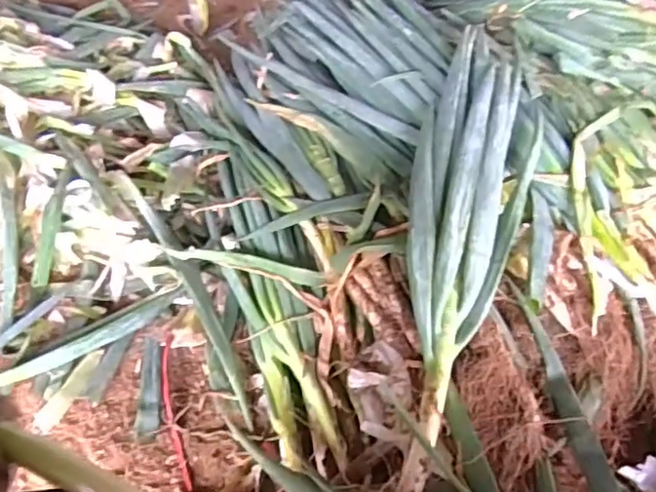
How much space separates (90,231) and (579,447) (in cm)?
87.7

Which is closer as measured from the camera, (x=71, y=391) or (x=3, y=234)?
(x=71, y=391)

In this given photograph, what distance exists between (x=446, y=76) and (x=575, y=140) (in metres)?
0.231

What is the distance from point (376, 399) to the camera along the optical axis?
2.690 ft

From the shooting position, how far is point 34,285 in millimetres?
1035

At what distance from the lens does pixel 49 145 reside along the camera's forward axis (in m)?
1.233

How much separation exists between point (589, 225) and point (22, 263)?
954 mm

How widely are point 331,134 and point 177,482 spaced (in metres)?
0.594

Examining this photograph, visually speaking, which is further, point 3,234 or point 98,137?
point 98,137

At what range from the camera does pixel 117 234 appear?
3.604 ft

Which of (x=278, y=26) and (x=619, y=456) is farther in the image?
(x=278, y=26)

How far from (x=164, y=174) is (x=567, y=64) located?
2.551 ft

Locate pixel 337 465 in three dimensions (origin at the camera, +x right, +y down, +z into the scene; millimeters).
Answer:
(13, 292, 795)

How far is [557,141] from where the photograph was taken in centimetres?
96.6

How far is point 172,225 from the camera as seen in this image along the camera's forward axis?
1.146 metres

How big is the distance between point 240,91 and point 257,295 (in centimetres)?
49.2

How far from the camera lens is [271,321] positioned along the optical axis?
0.923m

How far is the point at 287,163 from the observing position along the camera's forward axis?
1.044m

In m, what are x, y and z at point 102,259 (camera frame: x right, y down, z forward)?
(-0.409, 0.025, 1.084)

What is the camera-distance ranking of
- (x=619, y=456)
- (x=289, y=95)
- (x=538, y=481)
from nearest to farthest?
1. (x=538, y=481)
2. (x=619, y=456)
3. (x=289, y=95)

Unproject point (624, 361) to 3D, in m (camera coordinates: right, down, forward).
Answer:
(0.402, 0.157, 0.821)

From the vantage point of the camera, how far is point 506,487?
738 millimetres

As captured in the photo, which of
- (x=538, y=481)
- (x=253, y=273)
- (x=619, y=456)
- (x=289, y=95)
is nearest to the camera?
(x=538, y=481)
